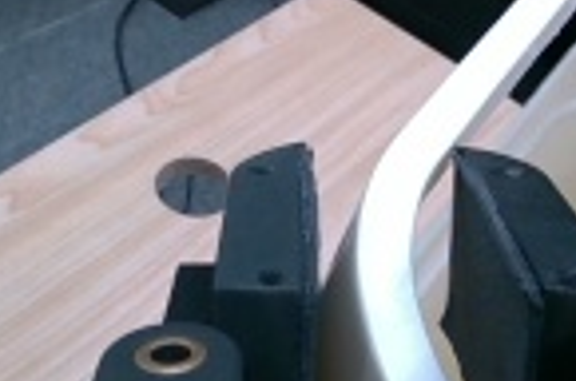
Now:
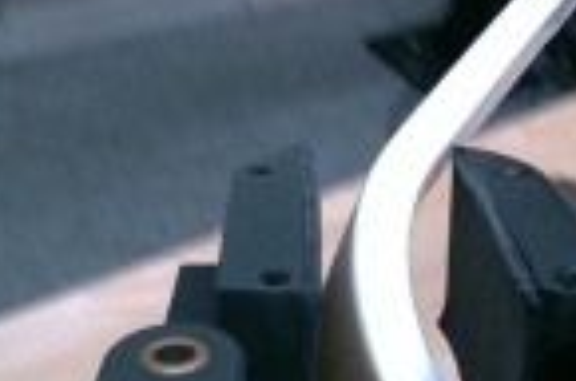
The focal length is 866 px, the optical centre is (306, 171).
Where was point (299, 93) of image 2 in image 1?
[10, 15]
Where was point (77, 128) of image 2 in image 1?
out of view
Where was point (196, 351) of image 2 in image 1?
on the gripper
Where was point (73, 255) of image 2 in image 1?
out of view
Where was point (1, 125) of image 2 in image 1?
out of view
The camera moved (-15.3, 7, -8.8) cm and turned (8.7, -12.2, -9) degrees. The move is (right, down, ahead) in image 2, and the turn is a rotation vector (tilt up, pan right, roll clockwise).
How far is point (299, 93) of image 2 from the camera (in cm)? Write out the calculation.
Same point in image 1: (10, 15)
Lens distortion: small
With the camera's turn undone = (10, 15) rotated by (-8.7, 12.2, 9) degrees = (224, 125)
Shift in x = 224 - 299 = -75 px
Pixels from centre = 224 - 306 = -82 px
Depth = (focal length * move right - pixels from centre * move ahead) / shift = (866 * (-15.3) - (-82) * (-8.8)) / (-75) = (-13249.8 - 721.6) / (-75) = -13971.4 / (-75) = 186.3 cm
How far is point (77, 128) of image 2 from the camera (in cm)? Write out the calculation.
Same point in image 1: out of view, so can't triangulate
Depth by eye ≈ 162.1 cm
